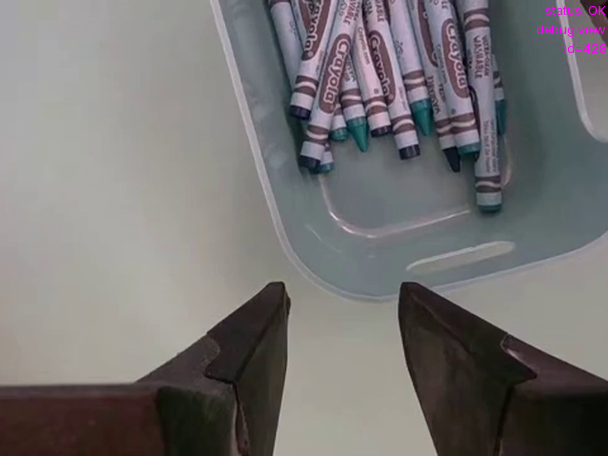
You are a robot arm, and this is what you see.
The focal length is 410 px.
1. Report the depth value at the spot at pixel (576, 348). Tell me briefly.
Approximately 0.170 metres.
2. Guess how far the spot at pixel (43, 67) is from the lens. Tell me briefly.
Depth: 0.180 metres.
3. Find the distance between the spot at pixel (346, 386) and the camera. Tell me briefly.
It's roughly 0.179 metres from the lens.
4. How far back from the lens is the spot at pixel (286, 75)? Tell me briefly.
The spot at pixel (286, 75) sits about 0.165 metres away.
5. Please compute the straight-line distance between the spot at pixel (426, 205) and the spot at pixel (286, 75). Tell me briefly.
The distance is about 0.077 metres.
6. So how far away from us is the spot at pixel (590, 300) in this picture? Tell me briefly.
I'd estimate 0.168 metres.
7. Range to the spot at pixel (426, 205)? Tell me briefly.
The depth is 0.167 metres.
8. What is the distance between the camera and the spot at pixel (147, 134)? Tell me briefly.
Its depth is about 0.178 metres.
